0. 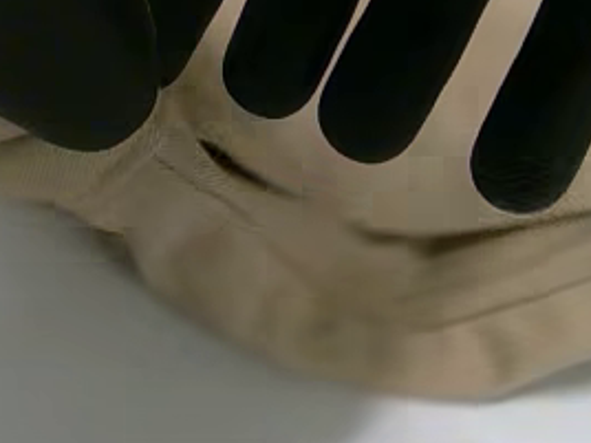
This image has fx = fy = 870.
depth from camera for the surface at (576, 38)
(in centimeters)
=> Approx. 12.3 centimetres.
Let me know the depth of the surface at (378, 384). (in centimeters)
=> Approx. 17.9 centimetres.
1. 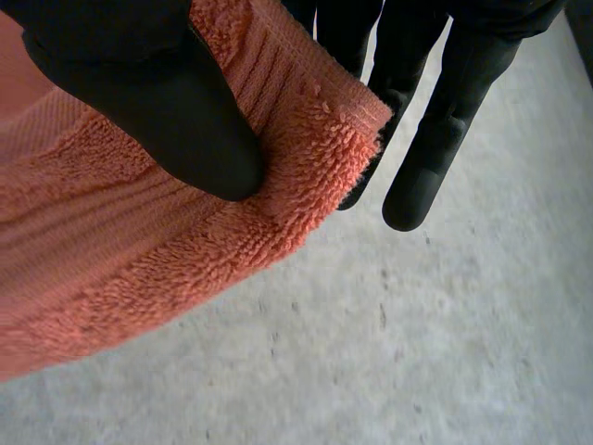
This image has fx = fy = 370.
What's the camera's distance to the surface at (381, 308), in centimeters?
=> Approx. 64.4 centimetres.
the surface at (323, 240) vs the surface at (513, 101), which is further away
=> The surface at (513, 101).
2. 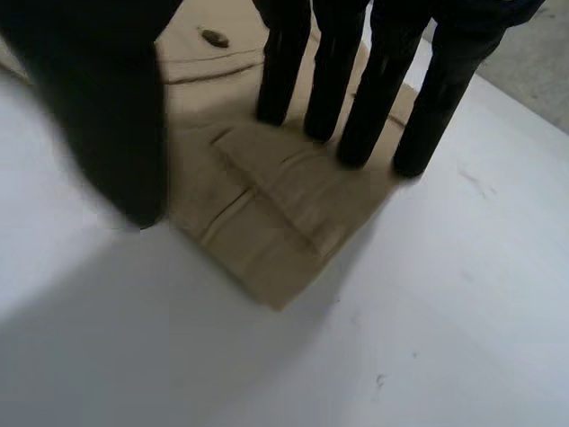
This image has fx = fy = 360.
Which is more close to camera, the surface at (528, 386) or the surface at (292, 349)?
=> The surface at (292, 349).
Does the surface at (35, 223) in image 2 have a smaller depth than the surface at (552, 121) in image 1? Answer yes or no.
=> Yes.
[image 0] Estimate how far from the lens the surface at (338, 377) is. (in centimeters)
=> Approx. 17.5 centimetres.
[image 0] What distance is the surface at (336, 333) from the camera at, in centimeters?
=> Approx. 18.0 centimetres.
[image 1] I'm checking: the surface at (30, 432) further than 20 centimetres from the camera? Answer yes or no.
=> Yes.
